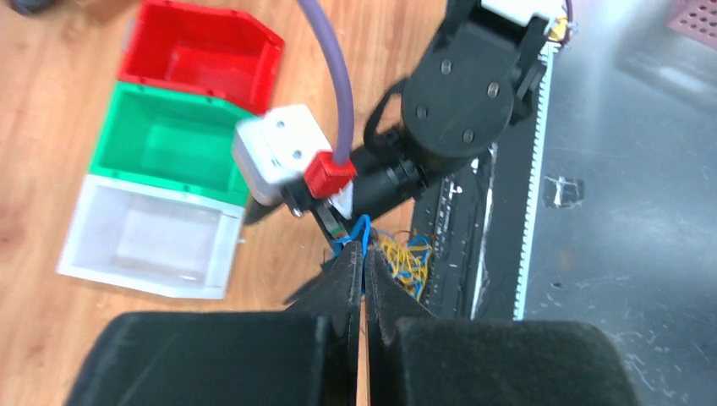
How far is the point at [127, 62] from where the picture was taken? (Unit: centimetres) It's about 45.4 cm away.
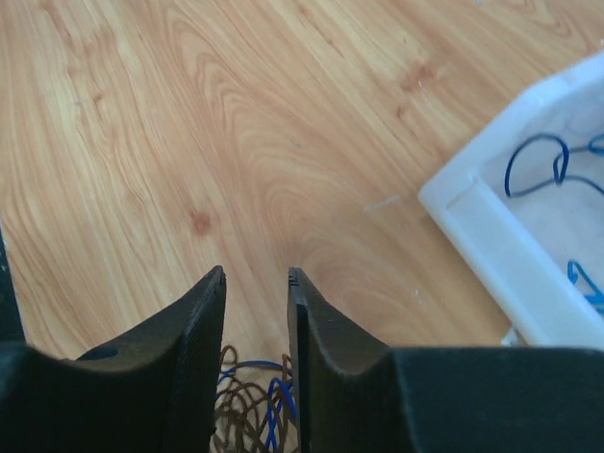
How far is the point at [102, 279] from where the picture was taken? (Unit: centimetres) It's about 23.0 cm away.
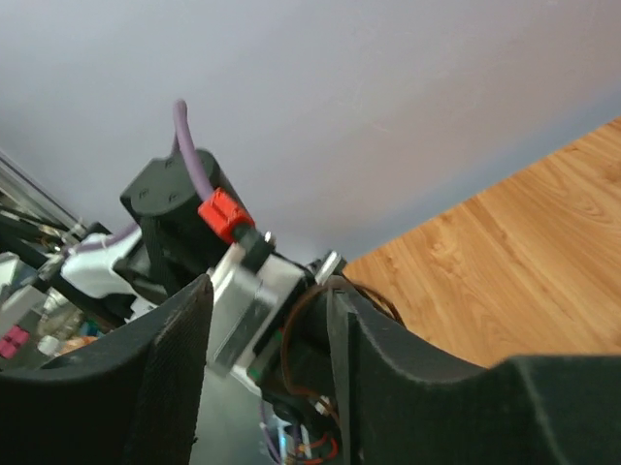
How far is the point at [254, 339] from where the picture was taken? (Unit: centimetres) It's about 18.7 cm away.
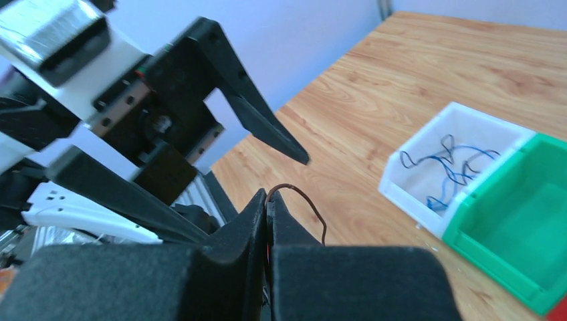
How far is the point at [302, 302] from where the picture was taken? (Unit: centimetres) It's about 2.9 cm away.
